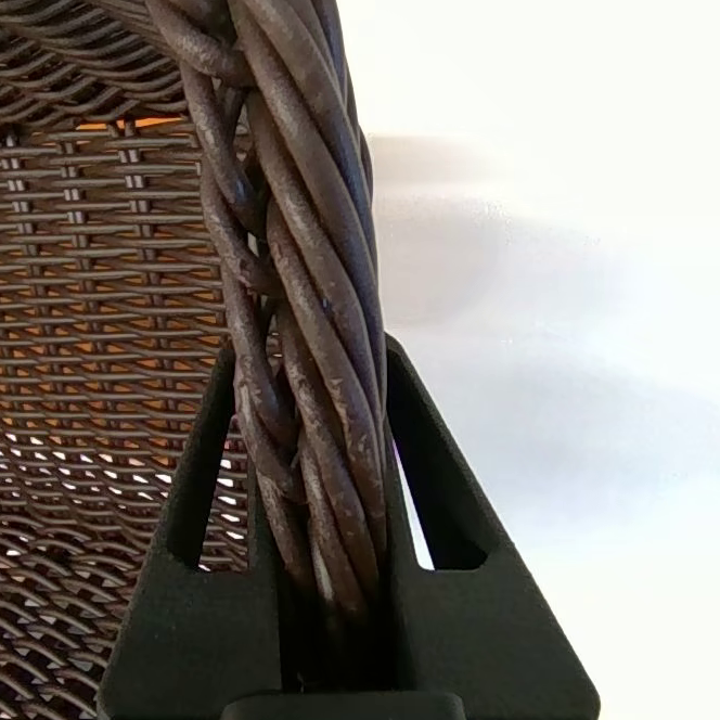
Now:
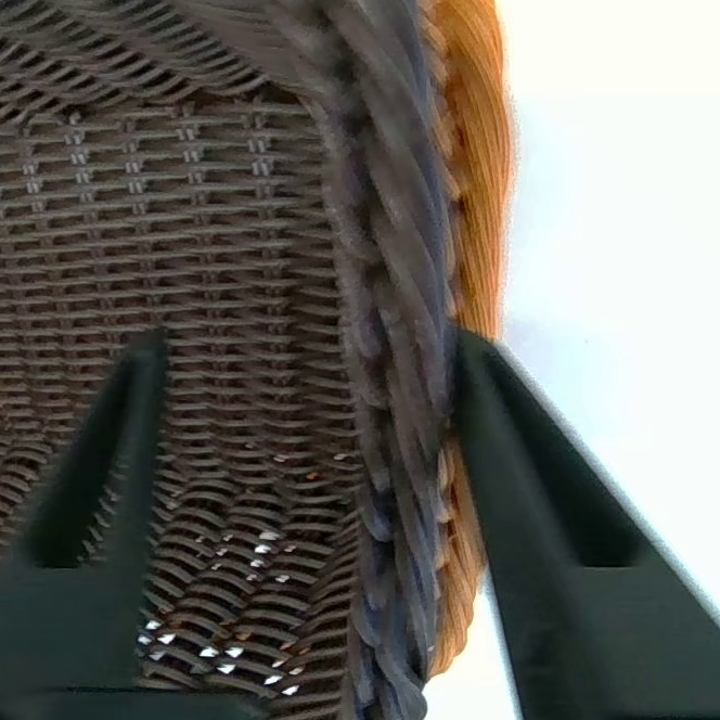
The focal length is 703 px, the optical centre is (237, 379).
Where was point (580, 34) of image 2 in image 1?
[362, 71]
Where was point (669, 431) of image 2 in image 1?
[442, 353]
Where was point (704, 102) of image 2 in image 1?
[438, 114]
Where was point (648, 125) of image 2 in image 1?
[408, 130]
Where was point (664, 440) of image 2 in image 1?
[439, 360]
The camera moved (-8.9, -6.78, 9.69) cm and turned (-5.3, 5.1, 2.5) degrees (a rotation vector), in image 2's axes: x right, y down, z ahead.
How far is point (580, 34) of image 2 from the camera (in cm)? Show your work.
Match in image 1: (362, 71)
Lens distortion: small
With the camera's turn undone = (362, 71) rotated by (5.3, -5.1, -2.5) degrees = (287, -10)
Shift in x = 287 - 580 = -293 px
Pixels from centre = 287 - 237 = 50 px
Depth = (focal length × move right - pixels from centre × move ahead) / shift = (703 × (-8.9) - 50 × 9.69) / (-293) = (-6256.7 - 484.5) / (-293) = -6741.2 / (-293) = 23.0 cm
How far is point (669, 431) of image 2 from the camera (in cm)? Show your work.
Match in image 1: (442, 353)
Lens distortion: small
With the camera's turn undone = (442, 353) rotated by (5.3, -5.1, -2.5) degrees = (374, 281)
Shift in x = 374 - 669 = -295 px
Pixels from centre = 374 - 237 = 137 px
Depth = (focal length × move right - pixels from centre × move ahead) / shift = (703 × (-8.9) - 137 × 9.69) / (-295) = (-6256.7 - 1327.53) / (-295) = -7584.23 / (-295) = 25.7 cm
